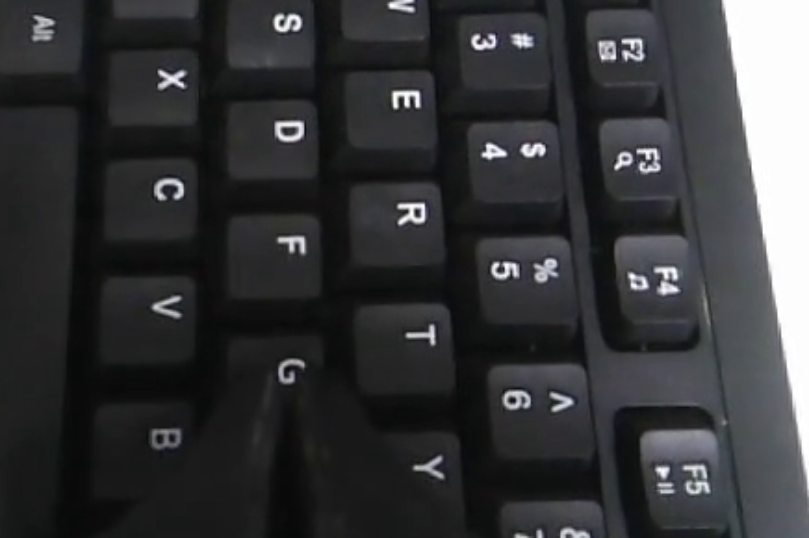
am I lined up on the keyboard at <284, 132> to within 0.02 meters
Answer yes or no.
No
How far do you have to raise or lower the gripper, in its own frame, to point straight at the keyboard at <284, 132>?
0.037 meters up
